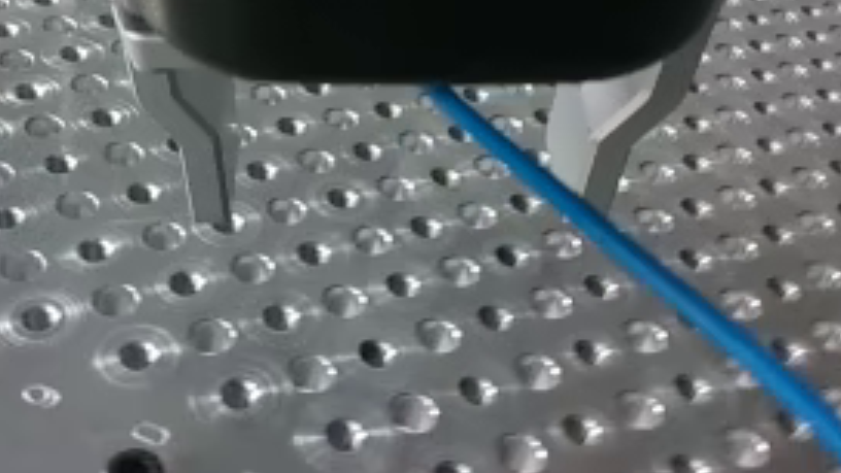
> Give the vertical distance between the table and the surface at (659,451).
0.000 meters.
